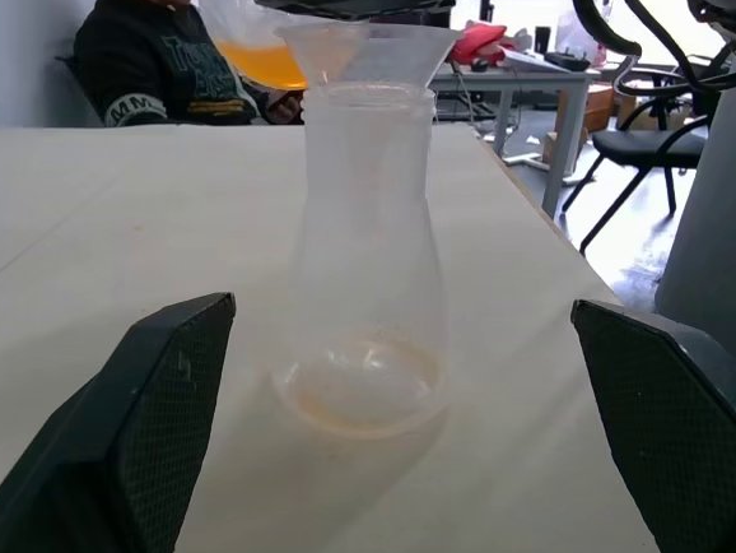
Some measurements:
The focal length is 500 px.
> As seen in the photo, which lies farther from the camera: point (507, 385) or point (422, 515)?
Point (507, 385).
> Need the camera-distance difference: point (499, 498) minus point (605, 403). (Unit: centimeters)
9.1 centimeters.
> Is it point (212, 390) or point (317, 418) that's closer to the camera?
Point (212, 390).
